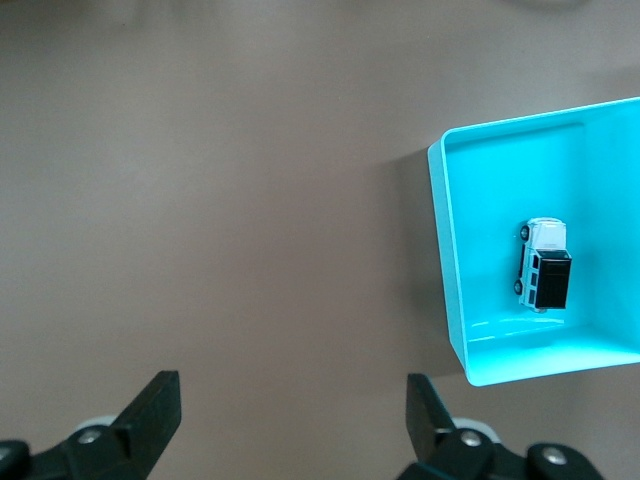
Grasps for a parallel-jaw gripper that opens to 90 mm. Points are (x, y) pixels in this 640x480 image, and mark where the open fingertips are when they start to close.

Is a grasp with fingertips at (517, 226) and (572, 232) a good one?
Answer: No

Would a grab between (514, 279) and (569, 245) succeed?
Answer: Yes

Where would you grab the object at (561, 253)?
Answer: [[509, 267], [572, 263]]

